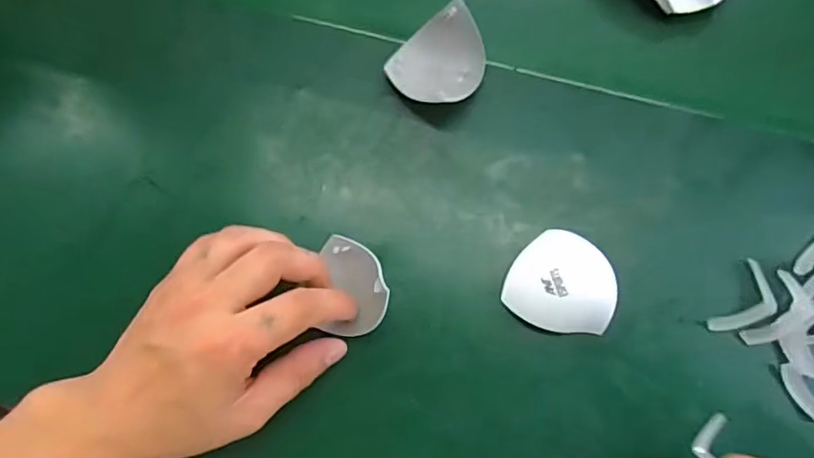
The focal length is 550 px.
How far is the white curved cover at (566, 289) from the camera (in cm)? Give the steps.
Edges: (501, 289), (618, 289)
True size: about 6.7 cm
Size in the image = 618 - 501 = 117 px
Depth = focal length * true size / size in the image = 550 * 6.7 / 117 = 31.5 cm
